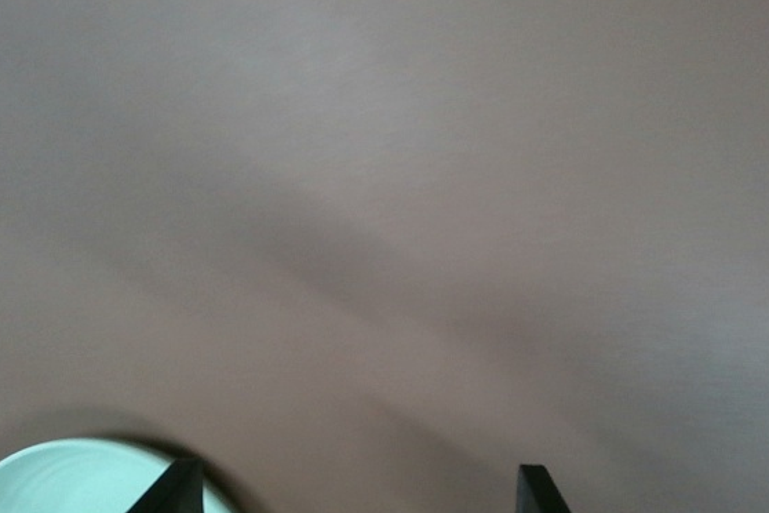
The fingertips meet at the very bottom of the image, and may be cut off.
> The green plate at (x=33, y=504) - up or down from the tool axis in the wrist image?
In image space, the end effector points at the green plate at (x=33, y=504) after moving down.
> Along the approach vector, what's the offset from the TCP to the green plate at (x=33, y=504)?
For the fingertips to be even with the green plate at (x=33, y=504), the arm must advance 0.144 metres.
> Camera view: the green plate at (x=33, y=504) left or right of the gripper?
To grasp the green plate at (x=33, y=504), the jaws have to slide left.
